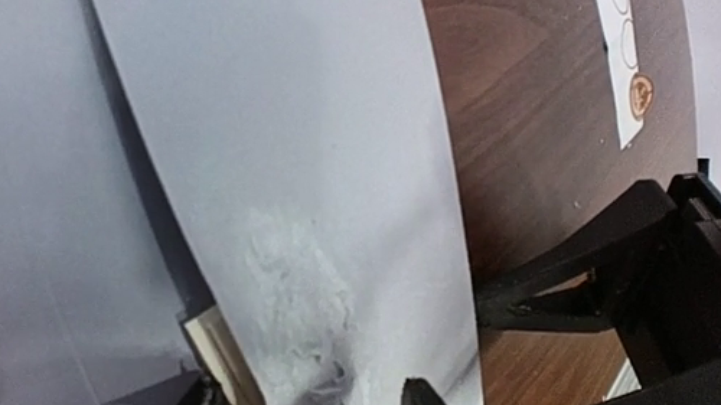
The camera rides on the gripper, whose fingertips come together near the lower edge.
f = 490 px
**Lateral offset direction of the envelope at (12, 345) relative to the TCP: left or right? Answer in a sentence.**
Horizontally, the envelope at (12, 345) is offset from the gripper to the left.

